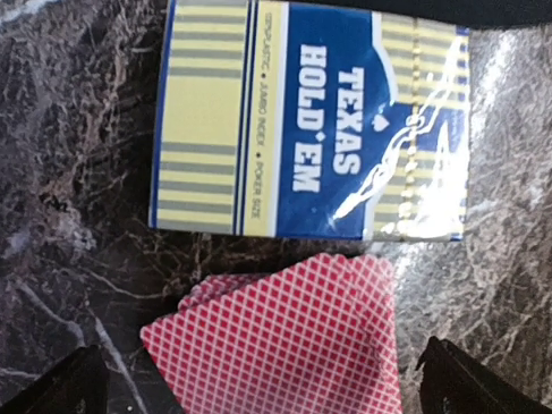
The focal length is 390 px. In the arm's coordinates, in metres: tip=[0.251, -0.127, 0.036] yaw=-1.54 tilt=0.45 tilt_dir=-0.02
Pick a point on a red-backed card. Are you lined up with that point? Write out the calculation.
Red-backed card: pixel (289, 353)
Going straight down, the gripper lands at: (262, 346)
Offset right in the picture ~ 0.008 m
Offset up in the picture ~ -0.003 m
Picture right, in the arm's axes = (cos(yaw), sin(yaw)) = (cos(-1.54), sin(-1.54)) = (0.031, -1.000)
Picture up, in the arm's axes = (-sin(yaw), cos(yaw)) = (1.000, 0.031)
Move = offset right * picture right + offset up * picture up = 0.008 * (0.031, -1.000) + (-0.003) * (1.000, 0.031) = (-0.003, -0.008) m
New position = tip + move = (0.251, -0.127) + (-0.003, -0.008) = (0.248, -0.135) m
Length of the move = sqrt((-0.003)**2 + (-0.008)**2) = 0.009 m
Lined up (within 0.02 m)? 0.009 < 0.02, so yes
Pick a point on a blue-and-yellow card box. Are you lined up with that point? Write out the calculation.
Blue-and-yellow card box: pixel (314, 123)
Going straight down, the gripper lands at: (262, 346)
Offset right in the picture ~ 0.014 m
Offset up in the picture ~ 0.065 m
Picture right, in the arm's axes = (cos(yaw), sin(yaw)) = (cos(-1.54), sin(-1.54)) = (0.031, -1.000)
Picture up, in the arm's axes = (-sin(yaw), cos(yaw)) = (1.000, 0.031)
Move = offset right * picture right + offset up * picture up = 0.014 * (0.031, -1.000) + 0.065 * (1.000, 0.031) = (0.065, -0.012) m
New position = tip + move = (0.251, -0.127) + (0.065, -0.012) = (0.316, -0.139) m
Length of the move = sqrt(0.065**2 + (-0.012)**2) = 0.066 m
Lined up (within 0.02 m)? 0.066 >= 0.02, so no
